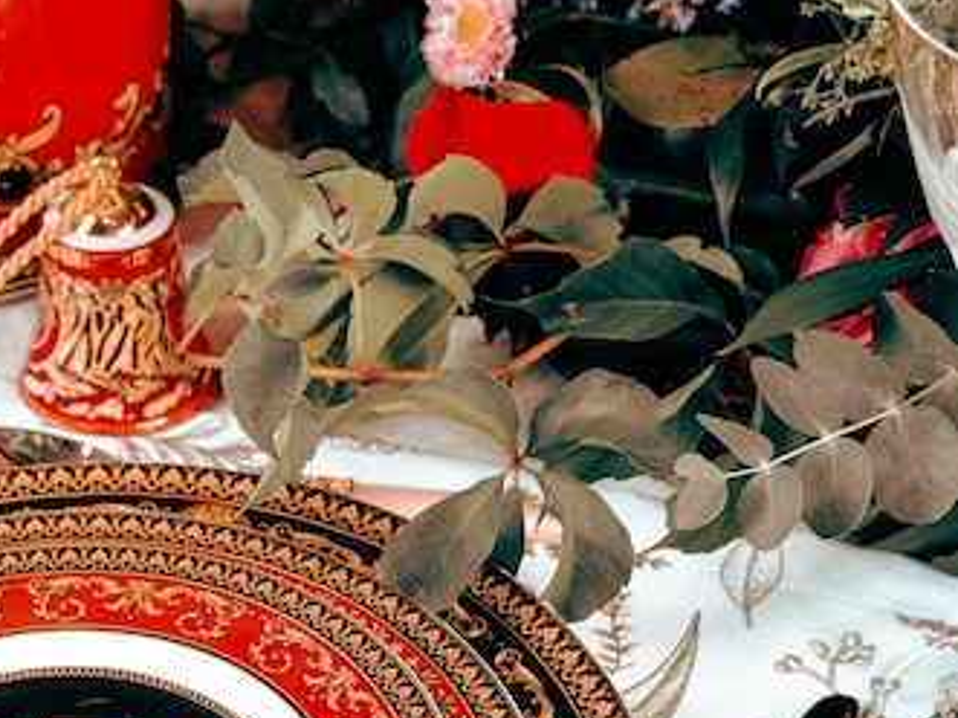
Q1. Looking at the green leaf located at 629,296, how wide is it?
A1. 29 millimetres.

Q2. distance camera the green leaf located at 629,296
A2. 890 millimetres.

